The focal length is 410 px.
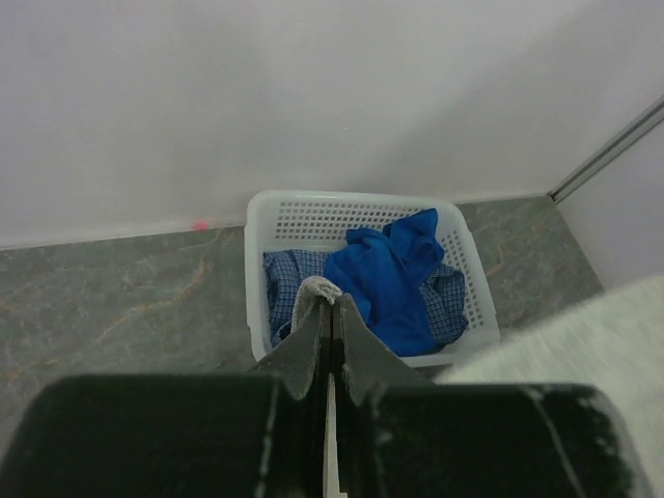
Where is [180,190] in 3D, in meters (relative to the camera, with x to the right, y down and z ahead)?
(-0.223, -0.085, 0.573)

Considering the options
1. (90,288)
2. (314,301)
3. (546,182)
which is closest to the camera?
(314,301)

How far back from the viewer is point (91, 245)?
0.591 m

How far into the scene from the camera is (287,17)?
39.3 cm

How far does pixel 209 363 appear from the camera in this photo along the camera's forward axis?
1.832 ft

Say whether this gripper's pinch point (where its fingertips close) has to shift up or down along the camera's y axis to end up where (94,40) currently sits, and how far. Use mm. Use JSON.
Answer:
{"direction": "up", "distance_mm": 208}

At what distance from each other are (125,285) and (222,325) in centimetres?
14.9

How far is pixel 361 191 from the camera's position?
711 millimetres

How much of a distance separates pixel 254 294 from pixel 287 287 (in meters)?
0.069

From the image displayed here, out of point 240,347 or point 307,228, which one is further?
point 307,228

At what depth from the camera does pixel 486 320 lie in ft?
1.940

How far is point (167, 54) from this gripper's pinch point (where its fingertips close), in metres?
0.361

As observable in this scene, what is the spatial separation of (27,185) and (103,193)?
0.081 meters

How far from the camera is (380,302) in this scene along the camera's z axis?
58.9 centimetres

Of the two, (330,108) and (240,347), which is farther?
(240,347)

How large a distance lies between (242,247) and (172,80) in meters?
0.291

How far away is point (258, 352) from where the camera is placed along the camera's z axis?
1.572ft

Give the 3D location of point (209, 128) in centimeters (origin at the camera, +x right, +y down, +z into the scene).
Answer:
(-15.5, -14.8, 48.8)

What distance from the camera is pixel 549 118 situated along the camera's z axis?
2.202ft

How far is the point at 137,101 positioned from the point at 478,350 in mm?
536

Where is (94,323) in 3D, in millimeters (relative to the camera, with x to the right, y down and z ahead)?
(-327, 98, 543)

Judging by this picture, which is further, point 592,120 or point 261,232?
point 592,120

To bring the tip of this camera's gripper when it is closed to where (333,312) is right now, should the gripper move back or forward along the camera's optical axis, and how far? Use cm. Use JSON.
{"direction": "back", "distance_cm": 2.8}

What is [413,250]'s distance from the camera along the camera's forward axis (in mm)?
649

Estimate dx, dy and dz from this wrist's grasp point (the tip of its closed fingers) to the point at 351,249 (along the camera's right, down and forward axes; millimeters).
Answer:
(22, -20, 479)

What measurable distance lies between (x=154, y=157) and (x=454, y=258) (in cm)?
46.7

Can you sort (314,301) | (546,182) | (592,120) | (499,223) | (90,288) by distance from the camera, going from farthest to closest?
(546,182)
(499,223)
(592,120)
(90,288)
(314,301)
